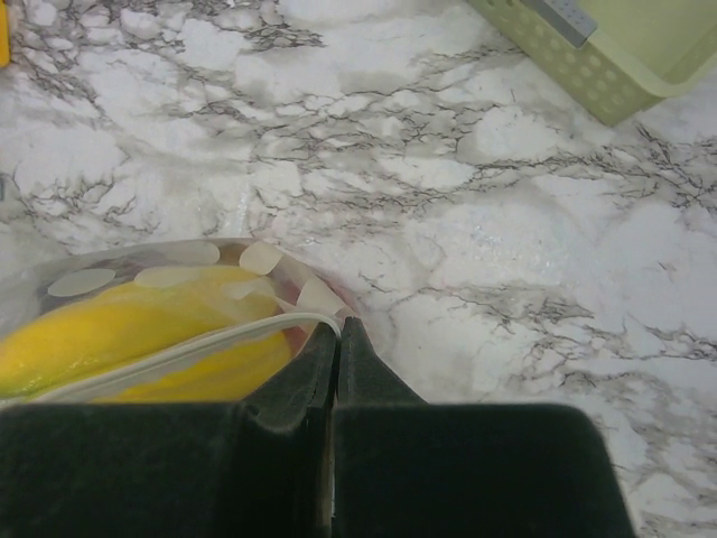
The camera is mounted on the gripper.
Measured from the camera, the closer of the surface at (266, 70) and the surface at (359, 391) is the surface at (359, 391).
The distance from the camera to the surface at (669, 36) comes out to 34 centimetres.
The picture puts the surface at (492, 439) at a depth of 3 centimetres.
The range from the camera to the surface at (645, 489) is 33 centimetres.
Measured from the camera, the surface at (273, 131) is 37 centimetres away.
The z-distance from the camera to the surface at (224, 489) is 4 centimetres.
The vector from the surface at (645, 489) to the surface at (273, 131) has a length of 41 centimetres.
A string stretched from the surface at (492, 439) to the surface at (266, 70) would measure 39 centimetres.
